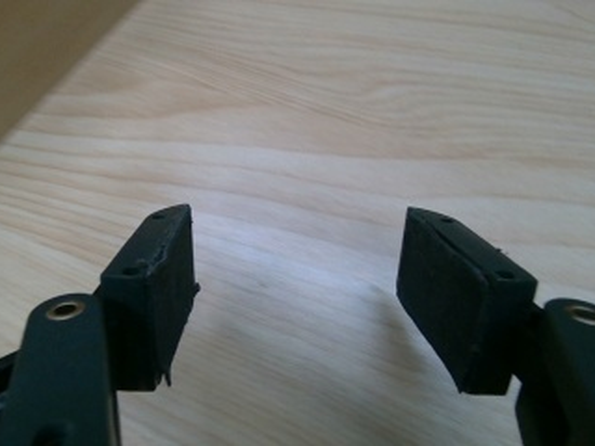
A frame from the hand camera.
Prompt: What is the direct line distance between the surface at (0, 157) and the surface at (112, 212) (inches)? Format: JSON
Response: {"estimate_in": 2.4}

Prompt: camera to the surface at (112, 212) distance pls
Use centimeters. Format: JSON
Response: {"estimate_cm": 13.7}

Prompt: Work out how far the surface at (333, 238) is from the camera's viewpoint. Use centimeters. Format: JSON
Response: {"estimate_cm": 13.0}

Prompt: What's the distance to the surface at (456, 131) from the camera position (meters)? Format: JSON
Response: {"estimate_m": 0.152}

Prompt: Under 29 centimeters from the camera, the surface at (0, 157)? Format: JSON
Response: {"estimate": true}

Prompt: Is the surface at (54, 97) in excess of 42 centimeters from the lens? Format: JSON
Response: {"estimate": false}

